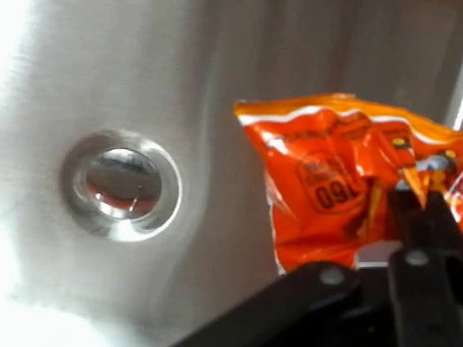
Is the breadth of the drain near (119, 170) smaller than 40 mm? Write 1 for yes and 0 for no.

0

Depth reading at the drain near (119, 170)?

It's 347 mm away.

